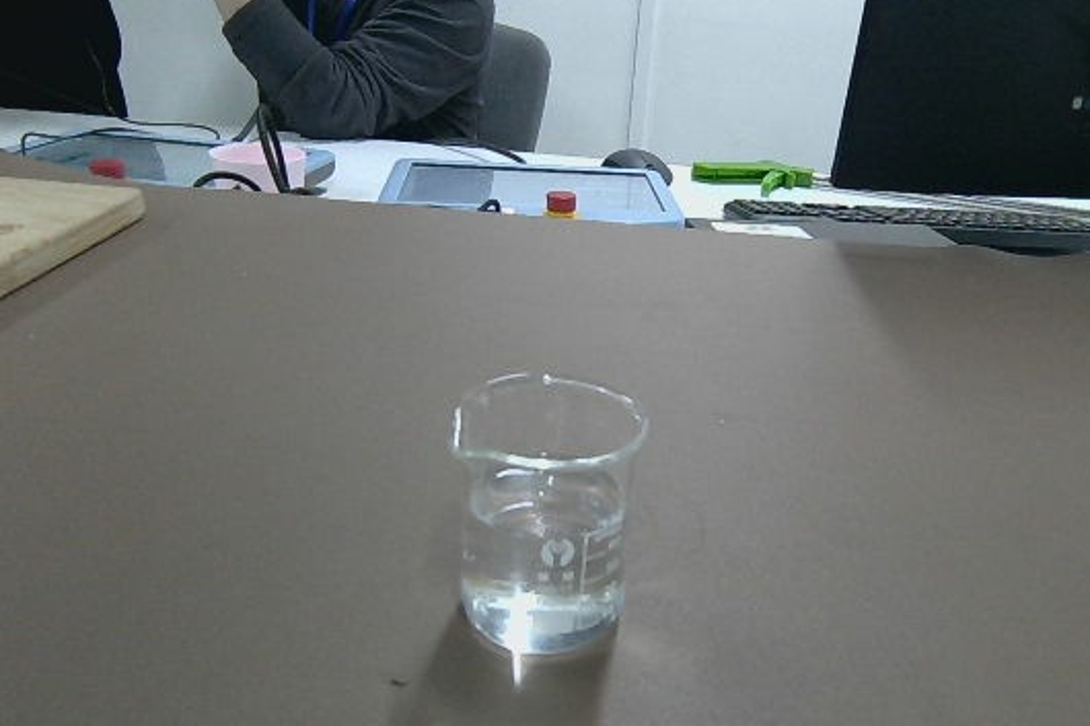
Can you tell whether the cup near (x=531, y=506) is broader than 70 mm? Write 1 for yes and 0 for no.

0

